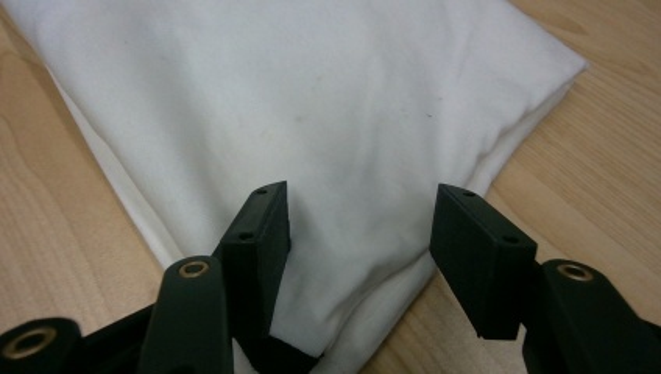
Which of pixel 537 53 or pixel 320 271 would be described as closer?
pixel 320 271

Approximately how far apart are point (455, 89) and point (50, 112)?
6.17 inches

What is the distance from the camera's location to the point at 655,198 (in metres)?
0.127

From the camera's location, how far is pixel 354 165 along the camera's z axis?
0.358 feet

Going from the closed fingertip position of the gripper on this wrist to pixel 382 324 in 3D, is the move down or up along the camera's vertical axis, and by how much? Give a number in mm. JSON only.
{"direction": "down", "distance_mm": 30}

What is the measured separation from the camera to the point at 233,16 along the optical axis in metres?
0.147

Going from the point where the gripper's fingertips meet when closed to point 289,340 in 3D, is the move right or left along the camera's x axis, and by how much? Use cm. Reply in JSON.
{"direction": "left", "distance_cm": 1.9}

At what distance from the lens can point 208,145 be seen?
0.110 metres

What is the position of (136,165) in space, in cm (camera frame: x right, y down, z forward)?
(-5.8, -0.6, 10.1)

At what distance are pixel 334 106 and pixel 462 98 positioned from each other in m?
0.049

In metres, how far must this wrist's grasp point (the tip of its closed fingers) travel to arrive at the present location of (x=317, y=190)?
0.016

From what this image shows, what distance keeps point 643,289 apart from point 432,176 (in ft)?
0.258

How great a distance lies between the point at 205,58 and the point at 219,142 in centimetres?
4.3

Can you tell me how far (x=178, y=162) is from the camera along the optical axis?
0.335 feet

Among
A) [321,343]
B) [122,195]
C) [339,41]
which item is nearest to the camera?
[321,343]

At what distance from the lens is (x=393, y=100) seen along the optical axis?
126mm

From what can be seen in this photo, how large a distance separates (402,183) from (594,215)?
0.248ft

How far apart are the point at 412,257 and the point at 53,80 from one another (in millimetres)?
148

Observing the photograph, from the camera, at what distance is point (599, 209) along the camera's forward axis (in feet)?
0.404

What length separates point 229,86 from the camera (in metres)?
0.126

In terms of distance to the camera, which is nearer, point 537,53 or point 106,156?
point 106,156

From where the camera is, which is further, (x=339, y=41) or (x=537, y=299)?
(x=339, y=41)

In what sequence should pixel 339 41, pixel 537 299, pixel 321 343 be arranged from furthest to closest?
1. pixel 339 41
2. pixel 321 343
3. pixel 537 299

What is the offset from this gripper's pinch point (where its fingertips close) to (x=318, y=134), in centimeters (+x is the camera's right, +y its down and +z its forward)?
(-1.3, -2.4, 0.4)

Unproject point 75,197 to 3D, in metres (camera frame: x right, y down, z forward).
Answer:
(-0.086, 0.004, 0.114)

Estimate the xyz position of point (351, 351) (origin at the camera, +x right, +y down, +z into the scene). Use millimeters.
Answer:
(5, 41, 84)

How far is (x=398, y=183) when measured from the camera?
10.6cm
